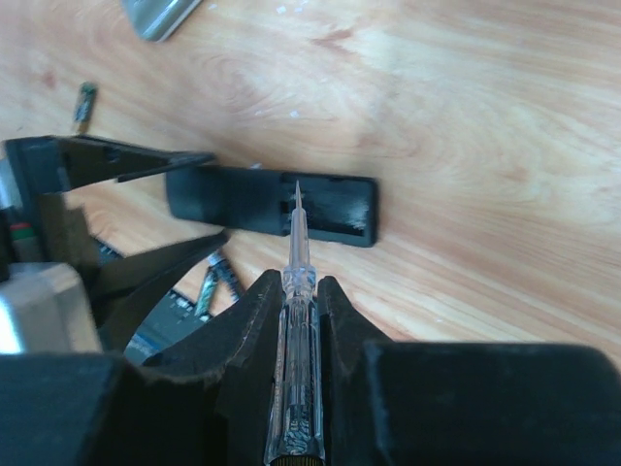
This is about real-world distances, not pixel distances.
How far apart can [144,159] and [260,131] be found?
6.9cm

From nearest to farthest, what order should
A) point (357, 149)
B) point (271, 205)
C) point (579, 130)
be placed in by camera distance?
1. point (579, 130)
2. point (357, 149)
3. point (271, 205)

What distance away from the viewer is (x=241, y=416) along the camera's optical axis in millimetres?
66

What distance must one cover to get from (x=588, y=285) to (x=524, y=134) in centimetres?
7.2

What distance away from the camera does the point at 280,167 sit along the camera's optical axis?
247 mm

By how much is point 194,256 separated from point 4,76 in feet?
0.945

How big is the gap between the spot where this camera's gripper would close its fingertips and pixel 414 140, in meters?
0.098

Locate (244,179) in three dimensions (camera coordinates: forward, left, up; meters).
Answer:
(0.250, 0.040, 0.032)

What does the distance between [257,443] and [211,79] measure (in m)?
0.227

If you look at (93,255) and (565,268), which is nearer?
(565,268)

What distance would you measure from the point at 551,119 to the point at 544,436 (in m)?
0.176

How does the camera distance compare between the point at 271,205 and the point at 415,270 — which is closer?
the point at 415,270

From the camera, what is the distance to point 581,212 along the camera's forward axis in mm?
174

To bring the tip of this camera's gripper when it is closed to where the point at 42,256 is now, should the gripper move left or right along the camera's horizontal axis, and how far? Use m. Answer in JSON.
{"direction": "left", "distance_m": 0.104}

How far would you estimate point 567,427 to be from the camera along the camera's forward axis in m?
0.030

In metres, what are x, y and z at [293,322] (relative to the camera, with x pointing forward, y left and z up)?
(0.118, 0.005, -0.025)

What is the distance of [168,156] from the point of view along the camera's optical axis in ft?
0.756

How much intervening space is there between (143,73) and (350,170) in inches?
6.60

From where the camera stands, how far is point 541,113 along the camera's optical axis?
172 mm

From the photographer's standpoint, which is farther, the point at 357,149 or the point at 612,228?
the point at 357,149

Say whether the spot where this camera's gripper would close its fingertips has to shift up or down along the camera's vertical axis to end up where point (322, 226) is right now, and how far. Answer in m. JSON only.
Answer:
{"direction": "up", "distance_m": 0.021}

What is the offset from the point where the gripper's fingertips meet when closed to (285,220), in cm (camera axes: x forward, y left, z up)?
(9.3, 1.0, 2.4)

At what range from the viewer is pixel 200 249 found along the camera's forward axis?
25.6 cm

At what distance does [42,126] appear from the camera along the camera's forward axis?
1.195ft

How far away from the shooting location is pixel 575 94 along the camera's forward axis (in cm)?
16.4

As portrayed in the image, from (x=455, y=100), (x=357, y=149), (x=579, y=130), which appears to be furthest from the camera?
(x=357, y=149)

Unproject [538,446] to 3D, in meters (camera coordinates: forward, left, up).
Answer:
(0.029, -0.016, -0.015)
